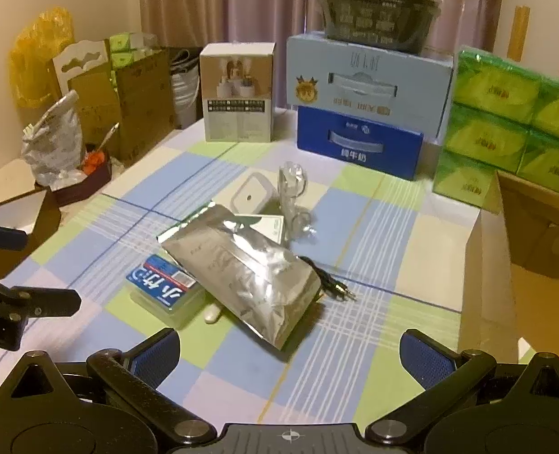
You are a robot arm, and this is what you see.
In this image, is point column 368, row 115 over 50 inches away from the camera?
No.

Determine the additional camera distance of point column 465, row 14 over point column 522, row 42. Reply in plain English.
Compared with point column 522, row 42, point column 465, row 14 is farther from the lens by 13.0 inches.

What's the range from the camera to point column 364, row 180? Reply in plain English.
Point column 364, row 180 sits 21.6 inches from the camera.

Which one's nearer, point column 11, row 219 or point column 504, row 71? Reply in plain English.
Measured from the camera, the closer of point column 11, row 219 and point column 504, row 71 is point column 504, row 71.

Work out how far point column 102, row 388 is from point column 11, row 219. Reply in plain English.
In the real scene, point column 102, row 388 and point column 11, row 219 are separated by 40.8 inches, point to point.

Give the depth of point column 102, row 388 relative to the camera. Reply in plain English.
From the look of it, point column 102, row 388 is 2.7 inches from the camera.

